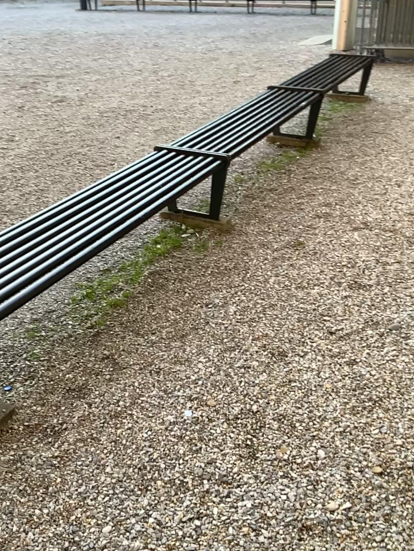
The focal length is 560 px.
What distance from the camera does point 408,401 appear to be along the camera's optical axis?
2253mm

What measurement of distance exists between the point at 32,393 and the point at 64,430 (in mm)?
279

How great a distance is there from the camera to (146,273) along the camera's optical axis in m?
3.21

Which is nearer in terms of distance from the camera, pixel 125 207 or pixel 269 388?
pixel 269 388

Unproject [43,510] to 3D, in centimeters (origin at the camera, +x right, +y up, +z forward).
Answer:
(-53, -76, 183)

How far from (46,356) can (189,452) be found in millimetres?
887

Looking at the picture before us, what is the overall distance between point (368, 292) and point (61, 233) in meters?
1.60

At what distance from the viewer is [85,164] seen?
469 cm

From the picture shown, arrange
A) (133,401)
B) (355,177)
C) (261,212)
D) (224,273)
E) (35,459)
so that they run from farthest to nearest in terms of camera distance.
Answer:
(355,177) → (261,212) → (224,273) → (133,401) → (35,459)

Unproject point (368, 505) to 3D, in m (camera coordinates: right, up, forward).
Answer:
(0.52, -0.74, 1.84)

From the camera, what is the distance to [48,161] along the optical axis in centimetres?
473

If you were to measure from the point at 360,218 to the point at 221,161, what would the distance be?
104 cm

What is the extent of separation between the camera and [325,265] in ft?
10.6

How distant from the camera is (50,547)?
5.63ft

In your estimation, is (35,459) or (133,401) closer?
(35,459)

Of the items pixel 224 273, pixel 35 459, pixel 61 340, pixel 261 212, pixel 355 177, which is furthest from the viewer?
pixel 355 177

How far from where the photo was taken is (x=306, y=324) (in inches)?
108

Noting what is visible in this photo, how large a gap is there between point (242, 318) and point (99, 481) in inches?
44.3

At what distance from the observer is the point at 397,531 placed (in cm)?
176

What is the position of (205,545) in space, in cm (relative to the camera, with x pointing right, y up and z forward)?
(0, -82, 172)

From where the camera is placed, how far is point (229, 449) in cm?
205

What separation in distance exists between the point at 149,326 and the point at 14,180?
236cm

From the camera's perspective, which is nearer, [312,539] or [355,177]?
[312,539]
